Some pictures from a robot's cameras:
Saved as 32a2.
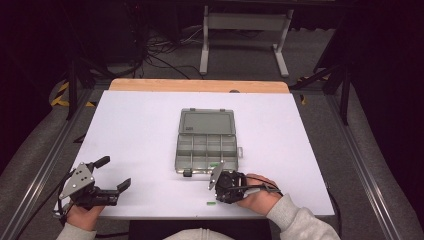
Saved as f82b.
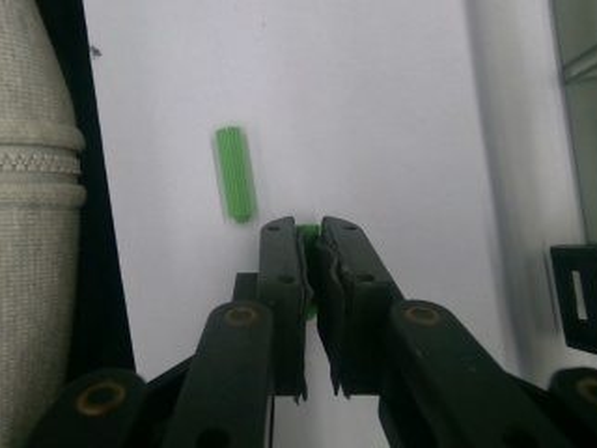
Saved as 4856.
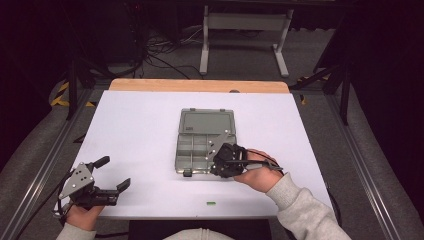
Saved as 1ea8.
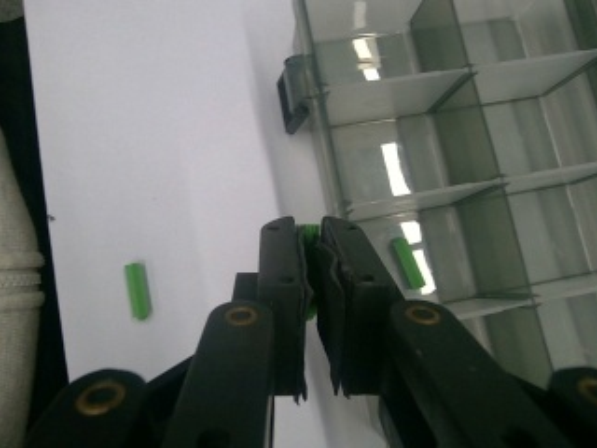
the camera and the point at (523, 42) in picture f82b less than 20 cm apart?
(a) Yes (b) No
(a) Yes
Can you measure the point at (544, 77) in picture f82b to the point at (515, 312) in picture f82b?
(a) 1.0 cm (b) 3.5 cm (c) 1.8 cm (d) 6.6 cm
(d) 6.6 cm
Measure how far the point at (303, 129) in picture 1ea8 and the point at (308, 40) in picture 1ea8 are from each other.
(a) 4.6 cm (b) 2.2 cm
(a) 4.6 cm
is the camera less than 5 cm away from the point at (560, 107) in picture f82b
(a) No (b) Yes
(a) No
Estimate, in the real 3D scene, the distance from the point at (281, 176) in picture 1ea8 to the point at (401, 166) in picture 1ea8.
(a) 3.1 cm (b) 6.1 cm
(b) 6.1 cm
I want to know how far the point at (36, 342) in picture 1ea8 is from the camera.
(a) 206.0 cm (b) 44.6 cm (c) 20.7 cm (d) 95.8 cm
(c) 20.7 cm
